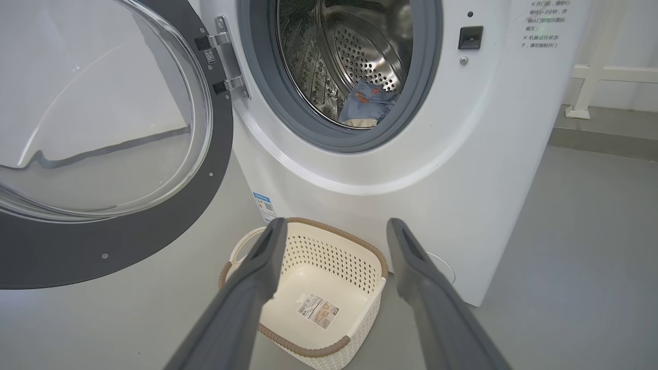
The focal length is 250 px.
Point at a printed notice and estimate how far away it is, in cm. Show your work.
Pixel: (318, 310)
Edges: (304, 301), (333, 319)
Size in the image = sqrt((333 - 304)**2 + (319 - 301)**2) = 34 px
True size ~ 7.2 cm
Distance = focal length * true size / size in the image = 250 * 7.2 / 34 = 52.9 cm
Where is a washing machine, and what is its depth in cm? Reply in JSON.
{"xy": [149, 84], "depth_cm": 38.7}
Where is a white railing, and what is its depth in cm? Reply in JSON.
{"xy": [597, 72], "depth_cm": 72.5}
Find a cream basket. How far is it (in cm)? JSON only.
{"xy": [334, 269], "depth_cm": 56.9}
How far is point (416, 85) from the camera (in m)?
0.31
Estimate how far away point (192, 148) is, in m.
0.45
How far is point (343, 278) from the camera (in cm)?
55.9
